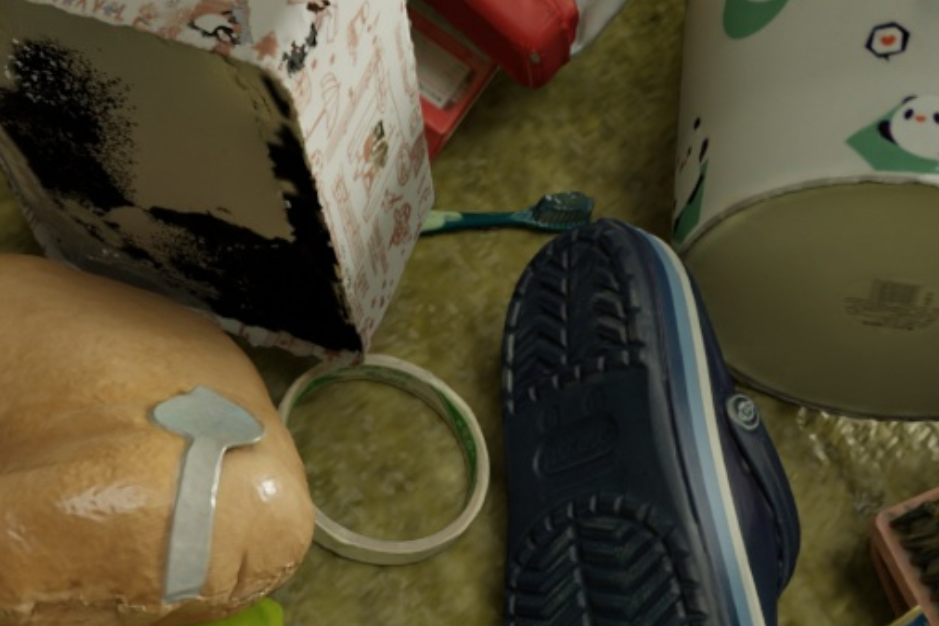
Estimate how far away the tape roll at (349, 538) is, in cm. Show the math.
Edges: (282, 422), (479, 423)
Actual span ≈ 7.6 cm
Apparent span = √((479 - 282)² + (423 - 422)²) = 197 px
Focal length ≈ 1700 px
Depth = focal length · actual span / apparent span = 1700 · 7.6 / 197 = 65.6 cm
